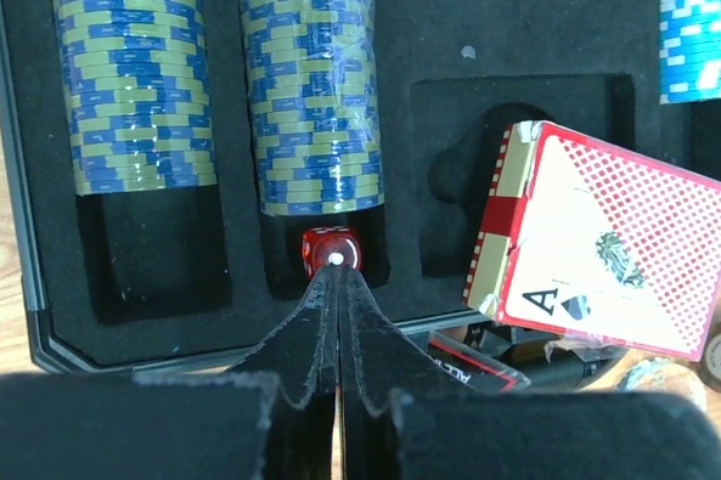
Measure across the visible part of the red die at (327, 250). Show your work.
Real size ~ 1.9 cm
Opposite edges: (302, 255), (358, 245)
Size in pixels = sqrt((358 - 302)**2 + (255 - 245)**2) = 57 px
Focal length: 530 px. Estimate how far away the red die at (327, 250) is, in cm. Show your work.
Depth = focal length * real size / size in pixels = 530 * 1.9 / 57 = 17.7 cm
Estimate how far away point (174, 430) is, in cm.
3.2
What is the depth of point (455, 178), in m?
0.192
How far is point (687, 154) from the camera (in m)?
0.233
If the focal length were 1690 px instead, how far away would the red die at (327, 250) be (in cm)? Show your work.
Depth = focal length * real size / size in pixels = 1690 * 1.9 / 57 = 56.3 cm
